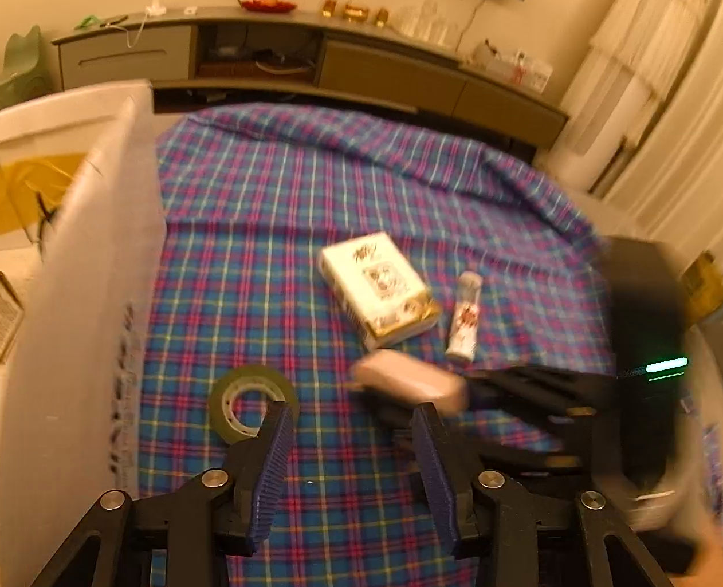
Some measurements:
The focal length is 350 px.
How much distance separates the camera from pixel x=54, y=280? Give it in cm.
About 7.4 cm
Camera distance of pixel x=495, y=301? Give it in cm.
About 27.7 cm
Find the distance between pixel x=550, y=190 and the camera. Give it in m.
About 0.361 m
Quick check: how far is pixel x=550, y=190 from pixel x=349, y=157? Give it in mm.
About 234 mm
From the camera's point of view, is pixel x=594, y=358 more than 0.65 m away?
No
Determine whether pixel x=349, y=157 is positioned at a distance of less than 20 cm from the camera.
No
